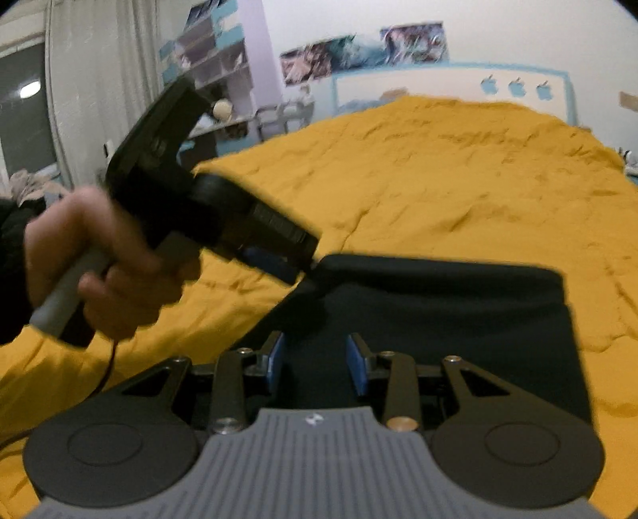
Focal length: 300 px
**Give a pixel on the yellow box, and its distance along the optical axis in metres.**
can't see any yellow box

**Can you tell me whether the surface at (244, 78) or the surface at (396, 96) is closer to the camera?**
the surface at (396, 96)

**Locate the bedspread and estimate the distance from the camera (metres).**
(459, 160), 0.70 metres

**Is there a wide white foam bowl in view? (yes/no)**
no

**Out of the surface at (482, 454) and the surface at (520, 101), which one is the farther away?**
the surface at (520, 101)

